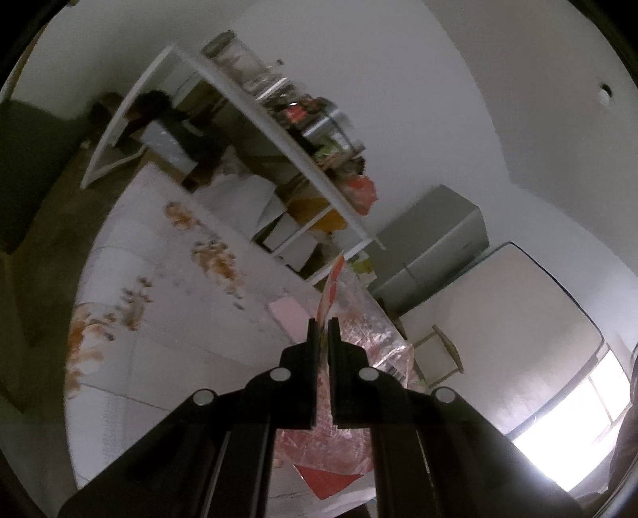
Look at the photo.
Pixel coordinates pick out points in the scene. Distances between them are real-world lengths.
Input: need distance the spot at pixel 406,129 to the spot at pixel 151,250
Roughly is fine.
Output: 2152 millimetres
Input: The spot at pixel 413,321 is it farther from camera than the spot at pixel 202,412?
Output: yes
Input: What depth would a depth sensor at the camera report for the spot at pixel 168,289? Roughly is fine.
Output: 298 millimetres
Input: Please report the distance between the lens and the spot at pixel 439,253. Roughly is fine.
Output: 1979 millimetres
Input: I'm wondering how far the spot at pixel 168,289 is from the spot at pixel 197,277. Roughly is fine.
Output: 72 millimetres
